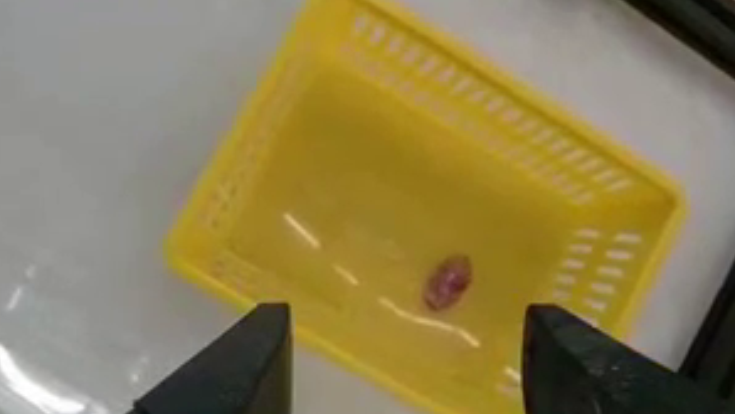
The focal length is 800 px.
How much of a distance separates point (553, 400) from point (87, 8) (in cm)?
26.6

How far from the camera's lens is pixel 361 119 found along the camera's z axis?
321 millimetres

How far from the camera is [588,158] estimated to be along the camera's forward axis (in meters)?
0.297

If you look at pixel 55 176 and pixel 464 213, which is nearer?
pixel 55 176

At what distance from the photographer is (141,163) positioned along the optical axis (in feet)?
1.008

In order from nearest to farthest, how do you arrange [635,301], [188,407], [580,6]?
[188,407], [635,301], [580,6]

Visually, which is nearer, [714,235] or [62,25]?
[62,25]

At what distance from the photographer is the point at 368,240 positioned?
320 mm

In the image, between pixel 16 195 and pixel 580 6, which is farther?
pixel 580 6

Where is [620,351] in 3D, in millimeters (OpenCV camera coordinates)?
(28, 16, 91)

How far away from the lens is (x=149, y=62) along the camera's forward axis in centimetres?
31.0

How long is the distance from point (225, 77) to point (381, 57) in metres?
0.064

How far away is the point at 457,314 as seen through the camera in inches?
12.82

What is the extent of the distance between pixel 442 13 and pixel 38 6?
160 mm

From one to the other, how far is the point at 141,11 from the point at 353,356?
15.6 centimetres

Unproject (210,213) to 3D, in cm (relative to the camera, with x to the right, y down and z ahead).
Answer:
(-5.4, 0.2, 27.3)

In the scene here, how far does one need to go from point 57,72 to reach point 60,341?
3.99 inches

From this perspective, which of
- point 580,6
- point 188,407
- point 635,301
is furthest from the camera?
point 580,6

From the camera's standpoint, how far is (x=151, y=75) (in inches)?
12.20

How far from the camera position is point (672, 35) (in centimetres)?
35.9

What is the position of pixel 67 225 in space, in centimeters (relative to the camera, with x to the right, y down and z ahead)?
(-11.3, 0.7, 30.0)

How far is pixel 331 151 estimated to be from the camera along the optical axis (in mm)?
319

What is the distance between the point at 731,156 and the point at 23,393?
31.2 cm
